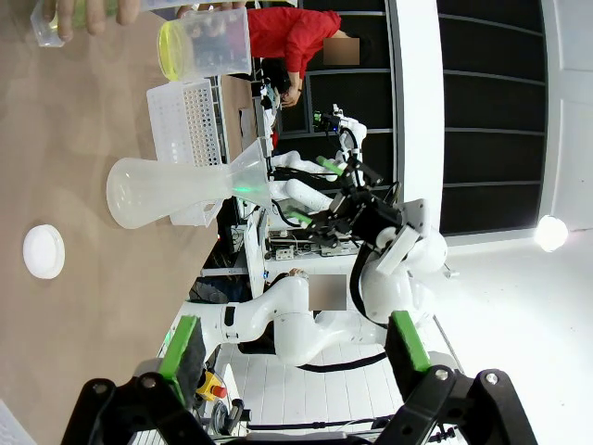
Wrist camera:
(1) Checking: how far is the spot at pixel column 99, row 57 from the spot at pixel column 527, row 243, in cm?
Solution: 615.7 cm
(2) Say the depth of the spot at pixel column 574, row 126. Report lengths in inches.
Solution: 140.8 in
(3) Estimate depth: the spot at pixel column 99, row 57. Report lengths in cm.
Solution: 36.7 cm
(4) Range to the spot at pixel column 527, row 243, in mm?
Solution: 4790 mm
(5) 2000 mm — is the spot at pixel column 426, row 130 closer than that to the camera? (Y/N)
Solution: N
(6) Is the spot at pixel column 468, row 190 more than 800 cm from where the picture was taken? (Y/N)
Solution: N
